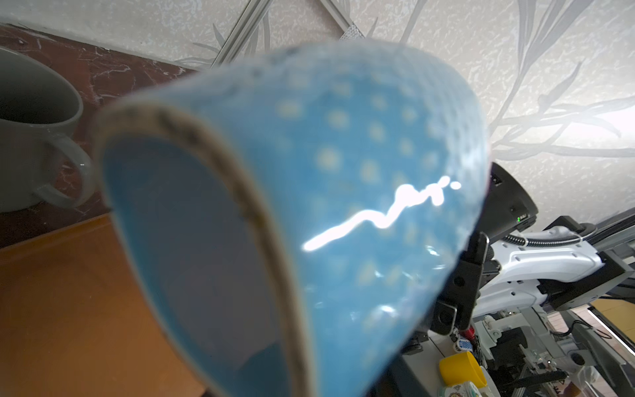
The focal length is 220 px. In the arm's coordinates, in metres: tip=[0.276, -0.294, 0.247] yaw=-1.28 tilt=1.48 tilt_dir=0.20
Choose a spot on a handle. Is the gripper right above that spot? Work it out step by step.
Handle: at (60, 141)
Spot straight below the gripper: below the image
Error right in the image ≈ -0.171 m
Error up in the image ≈ 0.132 m
Image right, in the arm's axes = (cos(yaw), sin(yaw)) = (cos(-1.28), sin(-1.28)) = (0.287, -0.958)
Image up, in the arm's axes = (-sin(yaw), cos(yaw)) = (0.958, 0.287)
Move = error right · image right + error up · image up = -0.171 · (0.287, -0.958) + 0.132 · (0.958, 0.287) = (0.077, 0.202) m
Target = tip + move = (0.276, -0.294) + (0.077, 0.202) = (0.353, -0.092) m
Length of the move = √(0.077² + 0.202²) = 0.216 m
Lined up (within 0.02 m)? 0.216 ≥ 0.02, so no
